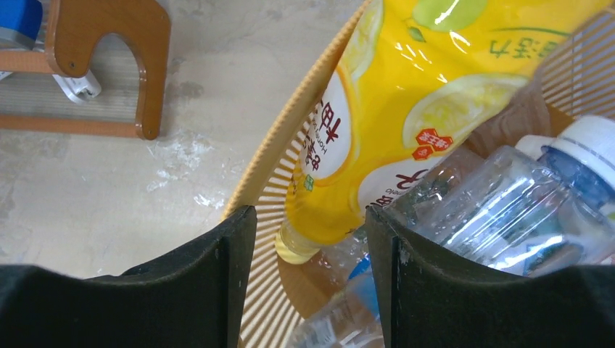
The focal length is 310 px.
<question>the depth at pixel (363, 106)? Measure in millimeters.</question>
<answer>120</answer>
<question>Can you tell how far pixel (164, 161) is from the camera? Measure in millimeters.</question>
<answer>457</answer>
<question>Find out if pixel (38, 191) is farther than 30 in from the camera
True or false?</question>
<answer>false</answer>
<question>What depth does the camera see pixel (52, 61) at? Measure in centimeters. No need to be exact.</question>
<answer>29</answer>
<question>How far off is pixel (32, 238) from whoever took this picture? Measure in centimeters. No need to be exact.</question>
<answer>47</answer>
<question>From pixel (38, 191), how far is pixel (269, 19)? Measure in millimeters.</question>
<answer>439</answer>
